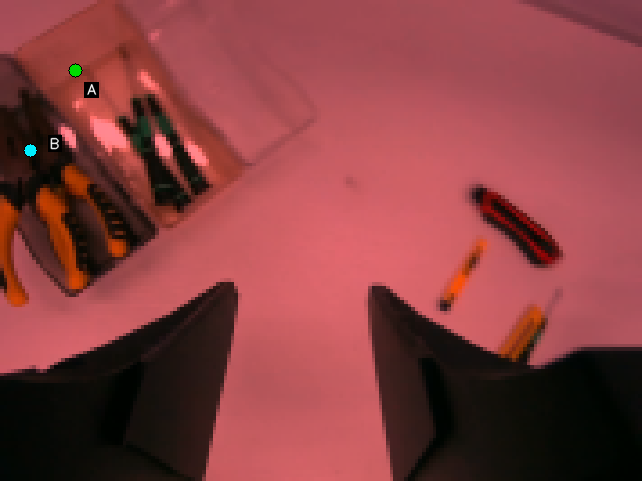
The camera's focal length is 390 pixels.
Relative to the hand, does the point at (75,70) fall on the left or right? Left.
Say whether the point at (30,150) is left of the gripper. Yes.
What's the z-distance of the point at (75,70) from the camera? 32.7 centimetres.
